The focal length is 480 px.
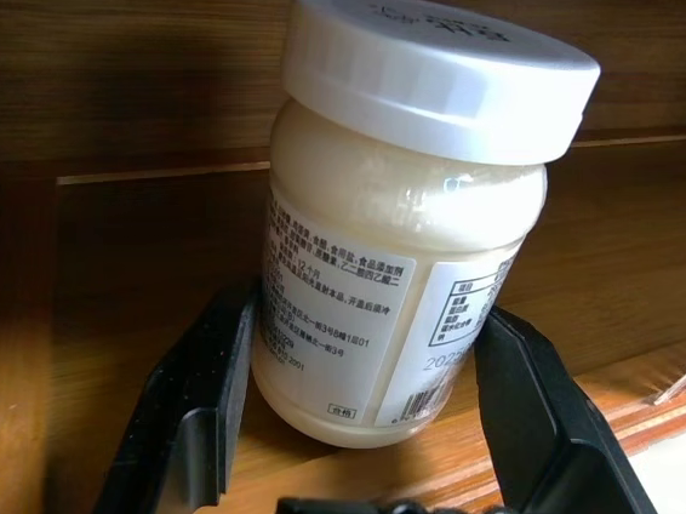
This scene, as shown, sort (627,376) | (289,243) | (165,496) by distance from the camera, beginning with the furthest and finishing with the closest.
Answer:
1. (627,376)
2. (289,243)
3. (165,496)

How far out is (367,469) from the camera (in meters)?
0.106

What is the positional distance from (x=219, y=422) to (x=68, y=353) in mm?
74

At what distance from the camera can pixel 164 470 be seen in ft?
0.199

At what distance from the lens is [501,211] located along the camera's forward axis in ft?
0.247

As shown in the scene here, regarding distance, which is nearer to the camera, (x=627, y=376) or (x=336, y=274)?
(x=336, y=274)

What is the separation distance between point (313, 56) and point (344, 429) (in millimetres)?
71

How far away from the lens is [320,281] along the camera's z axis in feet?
0.267

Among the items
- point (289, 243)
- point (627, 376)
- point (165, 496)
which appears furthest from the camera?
point (627, 376)

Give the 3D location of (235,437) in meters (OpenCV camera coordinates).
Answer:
(-0.019, 0.031, 0.082)

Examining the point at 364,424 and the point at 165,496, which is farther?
the point at 364,424

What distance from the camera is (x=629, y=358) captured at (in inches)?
5.97

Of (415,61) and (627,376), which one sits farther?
(627,376)

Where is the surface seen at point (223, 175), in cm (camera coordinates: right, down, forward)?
(-4.9, -3.4, 19.7)

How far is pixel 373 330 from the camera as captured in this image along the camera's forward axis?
8.3cm

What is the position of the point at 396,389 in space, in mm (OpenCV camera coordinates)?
(10, 26, 92)

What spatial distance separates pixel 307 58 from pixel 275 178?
2.1cm

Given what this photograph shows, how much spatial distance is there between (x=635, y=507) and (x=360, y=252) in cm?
5.2

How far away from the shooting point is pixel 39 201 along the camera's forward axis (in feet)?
0.554

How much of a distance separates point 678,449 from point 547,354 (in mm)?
87

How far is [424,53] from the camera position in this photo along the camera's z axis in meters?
0.061

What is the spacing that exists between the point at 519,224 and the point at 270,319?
51 mm

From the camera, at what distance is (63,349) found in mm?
122
